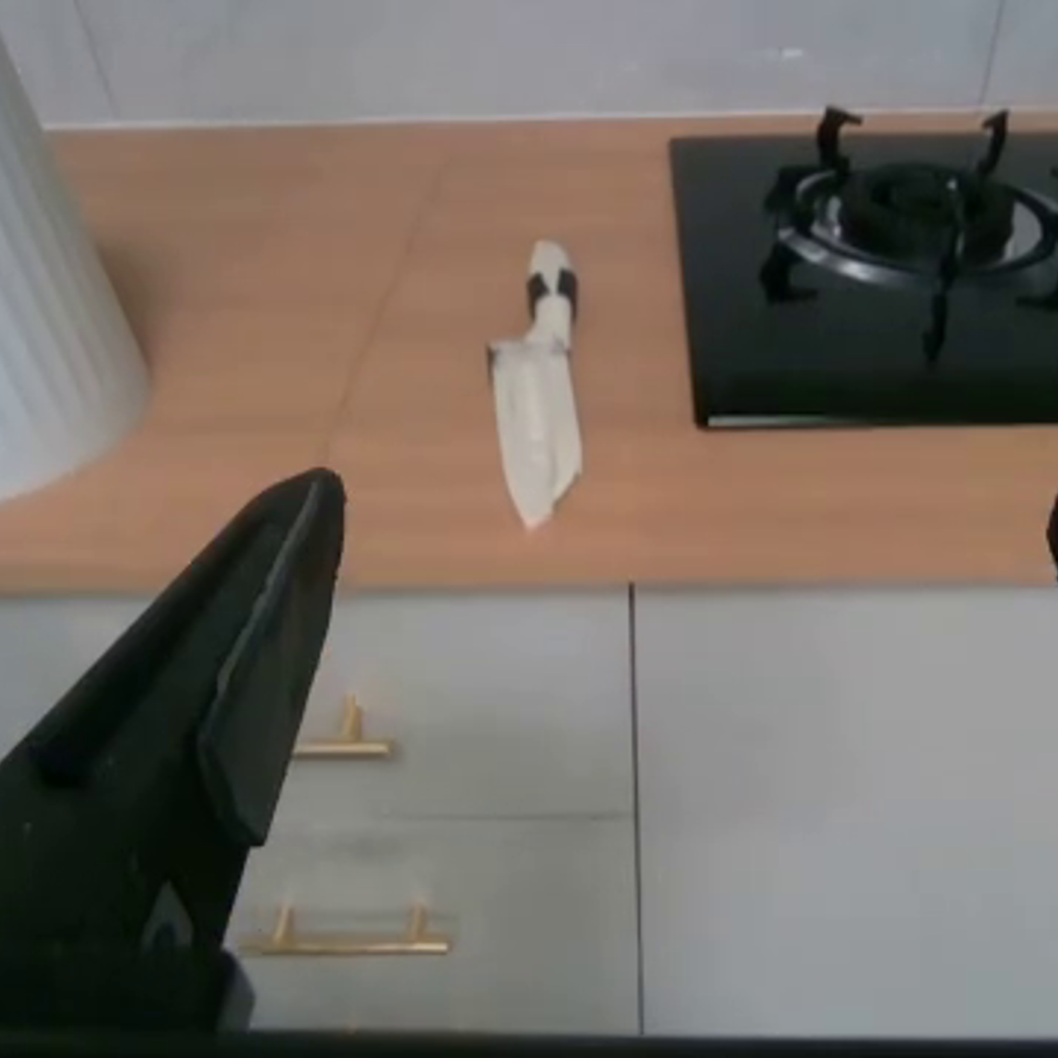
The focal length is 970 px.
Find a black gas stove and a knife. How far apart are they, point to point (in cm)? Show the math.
Black gas stove: at (985, 277), depth ≈ 59.8 cm
Knife: at (530, 362), depth ≈ 51.3 cm
Offset in the image plane ≈ 28.2 cm
Depth offset = 59.8 - 51.3 = 8.5 cm
Straight-line distance = √(offset in the image plane² + depth offset²) = √(28.2² + 8.5²) = 29.5 cm
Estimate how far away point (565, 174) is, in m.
0.749
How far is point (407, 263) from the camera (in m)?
0.638
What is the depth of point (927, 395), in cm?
50.9
